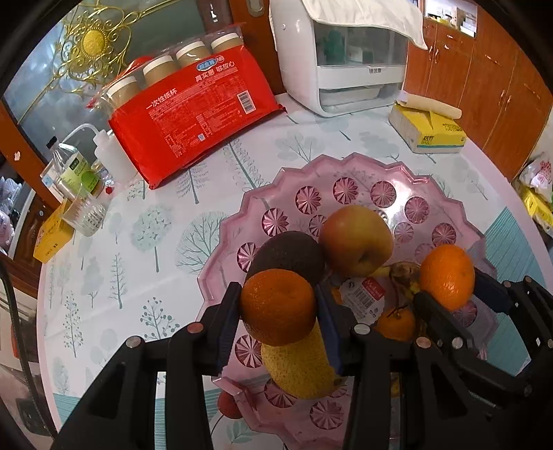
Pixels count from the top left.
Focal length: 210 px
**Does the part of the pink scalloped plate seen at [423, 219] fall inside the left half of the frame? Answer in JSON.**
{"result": "no"}

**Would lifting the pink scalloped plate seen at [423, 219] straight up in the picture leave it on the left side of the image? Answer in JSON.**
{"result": "no"}

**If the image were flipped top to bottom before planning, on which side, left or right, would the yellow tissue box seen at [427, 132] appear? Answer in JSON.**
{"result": "right"}

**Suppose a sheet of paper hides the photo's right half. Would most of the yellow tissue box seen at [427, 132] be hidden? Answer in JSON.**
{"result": "yes"}

